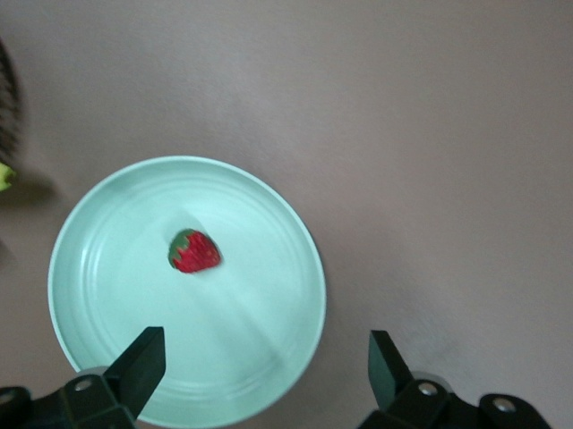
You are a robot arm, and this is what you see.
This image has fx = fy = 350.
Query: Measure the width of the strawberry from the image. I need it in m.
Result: About 0.03 m
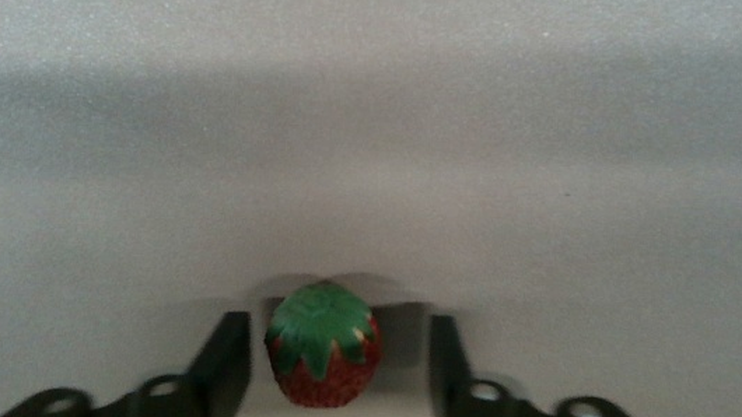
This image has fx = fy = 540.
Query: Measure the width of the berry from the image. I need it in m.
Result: About 0.03 m
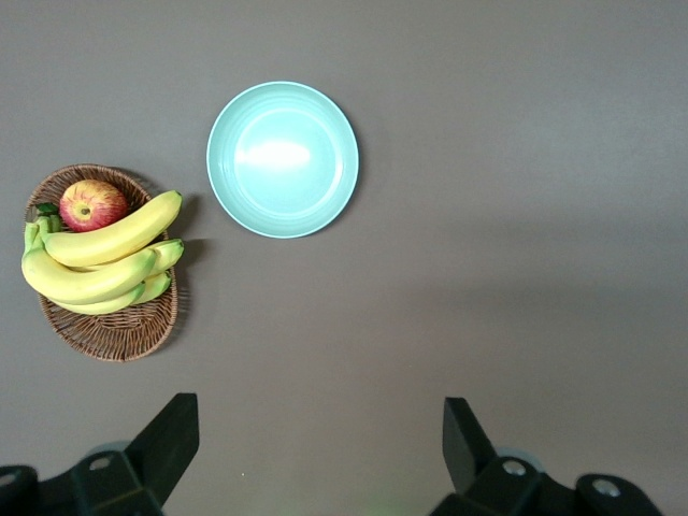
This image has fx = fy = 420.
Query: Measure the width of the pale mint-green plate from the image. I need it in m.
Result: About 0.19 m
